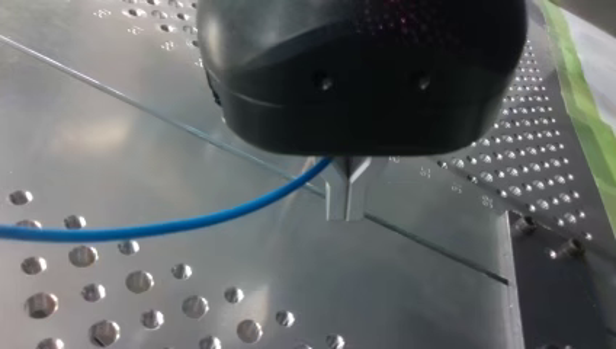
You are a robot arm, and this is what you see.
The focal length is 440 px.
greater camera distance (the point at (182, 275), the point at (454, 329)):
The point at (454, 329).
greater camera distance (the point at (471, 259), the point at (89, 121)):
The point at (471, 259).
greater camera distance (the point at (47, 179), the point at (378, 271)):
The point at (378, 271).
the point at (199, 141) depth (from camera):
202 mm.
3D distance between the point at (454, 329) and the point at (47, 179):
167 mm.
